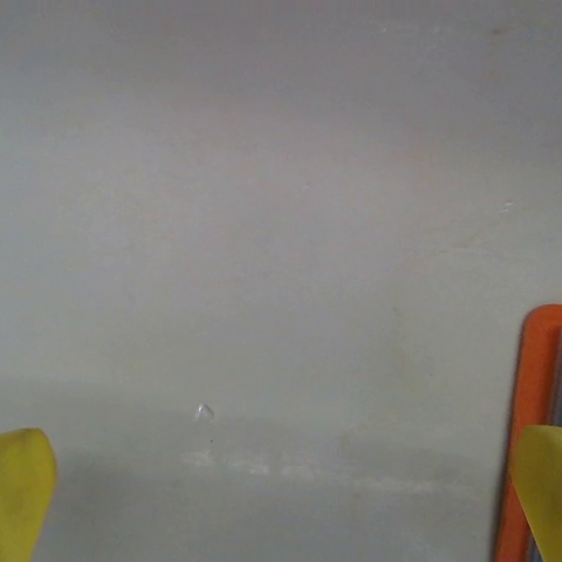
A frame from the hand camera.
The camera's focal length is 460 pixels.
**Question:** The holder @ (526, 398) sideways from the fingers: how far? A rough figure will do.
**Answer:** From here, 0.07 metres to the right.

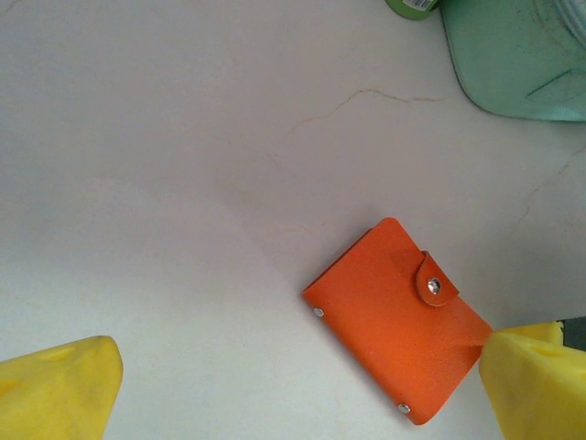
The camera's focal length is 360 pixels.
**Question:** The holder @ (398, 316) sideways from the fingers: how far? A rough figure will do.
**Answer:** From here, 0.06 metres to the right.

